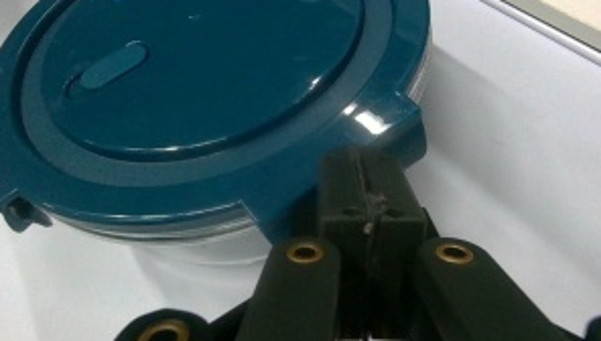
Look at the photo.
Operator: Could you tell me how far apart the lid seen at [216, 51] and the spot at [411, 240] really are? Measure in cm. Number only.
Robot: 7
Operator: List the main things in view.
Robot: Round container with teal lid, black gripper, white surface
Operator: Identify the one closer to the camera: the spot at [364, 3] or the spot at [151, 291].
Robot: spot at [364, 3]
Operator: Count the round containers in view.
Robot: One
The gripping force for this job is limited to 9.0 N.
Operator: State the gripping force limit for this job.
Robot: 9.0 N
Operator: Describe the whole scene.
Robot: A round container with a dark teal lid sits on a white surface. A black gripper with brass-coloured rings at its joints reaches in from the bottom of the view, with its jaws close to the edge of the lid.
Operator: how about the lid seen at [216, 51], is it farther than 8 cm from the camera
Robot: yes
